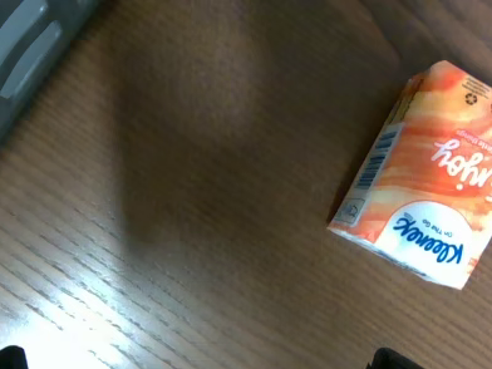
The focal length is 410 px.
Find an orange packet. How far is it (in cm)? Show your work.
Pixel: (459, 139)
Opposite edges: (393, 260), (489, 87)
Apparent span = sqrt((489 - 393)^2 + (260 - 87)^2) = 198 px
True span: about 7.5 cm
Distance = focal length * true span / apparent span = 410 * 7.5 / 198 = 15.5 cm
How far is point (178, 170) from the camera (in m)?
0.177
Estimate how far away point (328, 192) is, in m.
0.181
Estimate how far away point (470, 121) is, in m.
0.153
